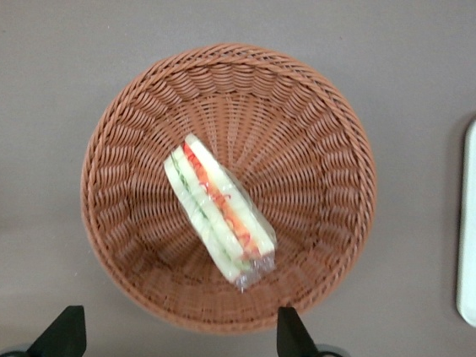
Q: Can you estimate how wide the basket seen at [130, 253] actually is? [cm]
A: 29.1 centimeters
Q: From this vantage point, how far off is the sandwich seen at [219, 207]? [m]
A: 0.284 meters
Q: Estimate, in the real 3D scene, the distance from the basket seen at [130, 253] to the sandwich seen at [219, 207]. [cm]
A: 13.5 centimeters
